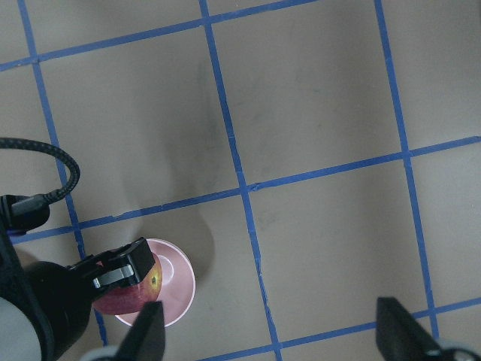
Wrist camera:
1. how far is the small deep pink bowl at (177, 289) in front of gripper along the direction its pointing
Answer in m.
0.32
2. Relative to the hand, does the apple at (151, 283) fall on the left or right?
left
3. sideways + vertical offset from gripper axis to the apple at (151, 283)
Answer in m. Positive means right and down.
[-0.11, 0.07]
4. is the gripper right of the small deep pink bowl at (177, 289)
Yes
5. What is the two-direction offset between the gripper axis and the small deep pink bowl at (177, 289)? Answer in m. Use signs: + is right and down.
[-0.11, 0.13]
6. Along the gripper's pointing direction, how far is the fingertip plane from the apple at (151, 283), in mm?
205
